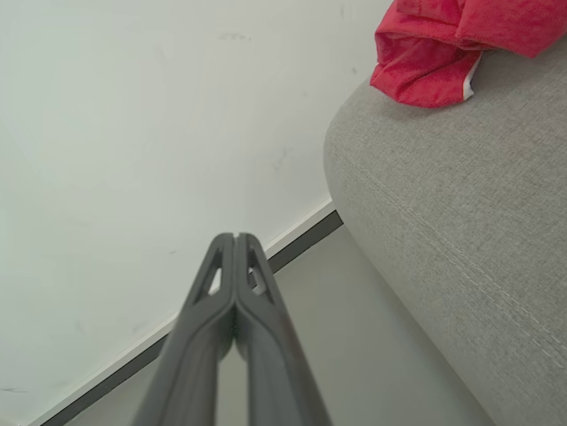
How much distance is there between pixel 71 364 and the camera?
83.1 centimetres

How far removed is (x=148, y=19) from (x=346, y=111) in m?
0.342

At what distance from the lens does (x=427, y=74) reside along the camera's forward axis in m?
0.305

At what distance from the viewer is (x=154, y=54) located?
57.5cm

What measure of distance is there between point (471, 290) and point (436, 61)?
17.2cm

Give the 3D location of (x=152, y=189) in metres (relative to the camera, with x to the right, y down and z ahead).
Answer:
(-0.240, -0.044, 0.680)

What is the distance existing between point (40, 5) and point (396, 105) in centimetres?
50.9

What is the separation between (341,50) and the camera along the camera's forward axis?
0.647m

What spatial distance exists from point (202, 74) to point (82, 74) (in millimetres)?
185

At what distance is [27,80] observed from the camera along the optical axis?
544mm

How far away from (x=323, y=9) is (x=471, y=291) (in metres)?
0.519

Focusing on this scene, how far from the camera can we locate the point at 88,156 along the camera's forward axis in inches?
24.44

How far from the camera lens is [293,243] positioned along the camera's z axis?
0.812 m

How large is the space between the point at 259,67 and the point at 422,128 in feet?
1.263

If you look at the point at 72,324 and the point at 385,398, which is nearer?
the point at 385,398

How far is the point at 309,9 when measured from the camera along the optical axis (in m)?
0.602

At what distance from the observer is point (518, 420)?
21.9cm

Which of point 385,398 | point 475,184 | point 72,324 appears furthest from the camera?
point 72,324

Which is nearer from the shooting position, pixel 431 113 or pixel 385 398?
pixel 431 113

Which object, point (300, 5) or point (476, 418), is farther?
point (300, 5)

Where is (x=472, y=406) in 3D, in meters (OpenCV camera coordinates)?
(0.228, 0.234, 0.478)

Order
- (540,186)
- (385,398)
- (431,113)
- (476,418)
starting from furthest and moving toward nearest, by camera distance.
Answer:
1. (385,398)
2. (476,418)
3. (431,113)
4. (540,186)

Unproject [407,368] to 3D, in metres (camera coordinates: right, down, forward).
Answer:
(0.173, 0.219, 0.553)
